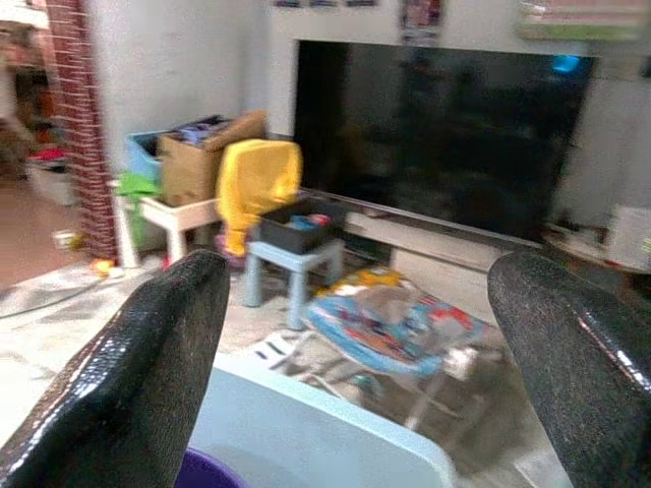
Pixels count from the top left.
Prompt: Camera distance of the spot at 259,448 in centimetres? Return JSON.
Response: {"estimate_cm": 44.1}

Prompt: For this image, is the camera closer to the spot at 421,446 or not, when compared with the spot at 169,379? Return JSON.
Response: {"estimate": false}

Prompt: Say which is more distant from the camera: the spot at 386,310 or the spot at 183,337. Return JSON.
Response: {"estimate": "spot at 386,310"}

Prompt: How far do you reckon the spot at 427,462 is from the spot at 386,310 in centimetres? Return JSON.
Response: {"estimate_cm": 91.6}

